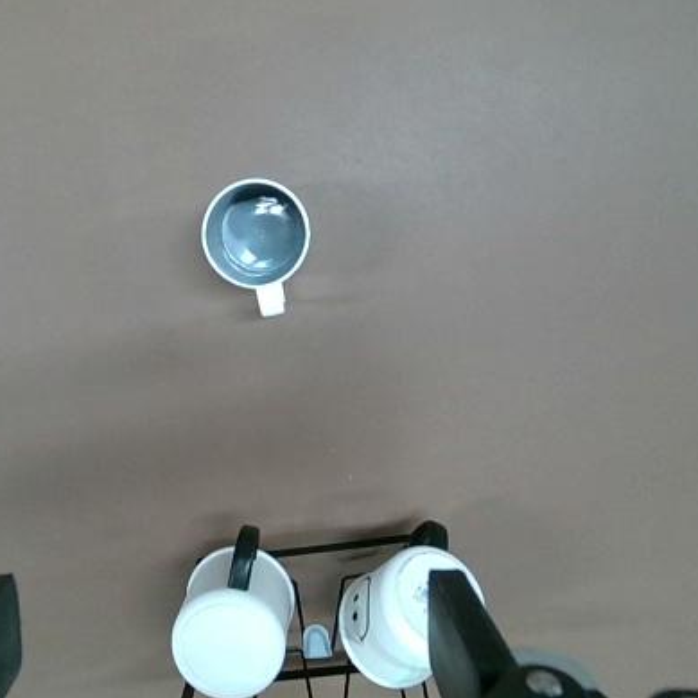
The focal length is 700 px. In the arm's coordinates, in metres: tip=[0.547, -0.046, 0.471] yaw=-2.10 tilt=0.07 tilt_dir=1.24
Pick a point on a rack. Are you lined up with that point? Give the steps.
Rack: at (311, 643)
Going straight down, the gripper lands at: (290, 328)
Error right in the image ~ 0.019 m
Error up in the image ~ -0.225 m
Image right, in the arm's axes = (cos(yaw), sin(yaw)) = (cos(-2.10), sin(-2.10)) = (-0.505, -0.863)
Image up, in the arm's axes = (-sin(yaw), cos(yaw)) = (0.863, -0.505)
Move = error right * image right + error up * image up = 0.019 * (-0.505, -0.863) + (-0.225) * (0.863, -0.505) = (-0.204, 0.097) m
New position = tip + move = (0.547, -0.046) + (-0.204, 0.097) = (0.343, 0.051) m
Length of the move = sqrt((-0.204)**2 + 0.097**2) = 0.226 m
Lined up (within 0.02 m)? 0.226 >= 0.02, so no
